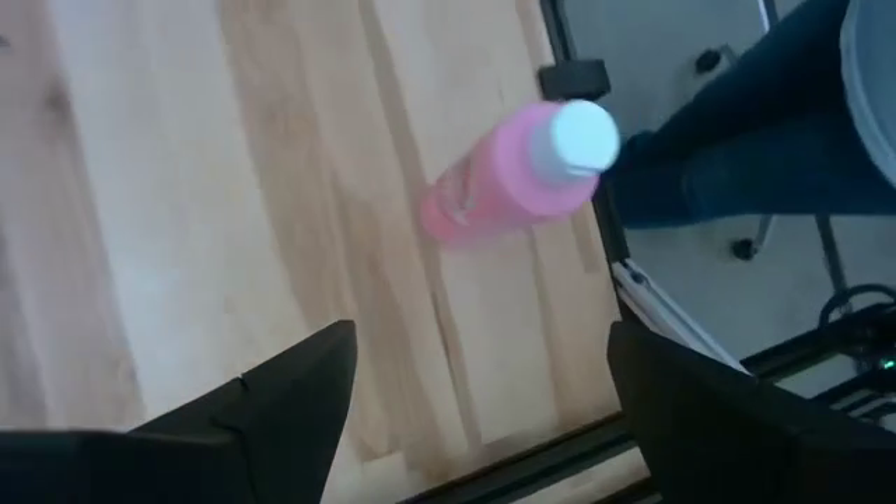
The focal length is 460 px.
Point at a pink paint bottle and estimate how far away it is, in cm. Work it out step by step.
Position in the image: (524, 181)
Edges: (490, 135), (552, 218)
Apparent span = √((552 − 490)² + (218 − 135)²) = 104 px
Physical span ≈ 4.3 cm
Distance = focal length × physical span / apparent span = 460 × 4.3 / 104 = 19.0 cm
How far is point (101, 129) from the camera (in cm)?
25.9
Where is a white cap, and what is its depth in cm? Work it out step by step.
Position in the image: (574, 142)
Edges: (533, 163), (614, 122)
Apparent span = √((614 − 533)² + (163 − 122)²) = 91 px
Physical span ≈ 3.2 cm
Distance = focal length × physical span / apparent span = 460 × 3.2 / 91 = 16.2 cm
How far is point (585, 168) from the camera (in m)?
0.16
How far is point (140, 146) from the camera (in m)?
0.26
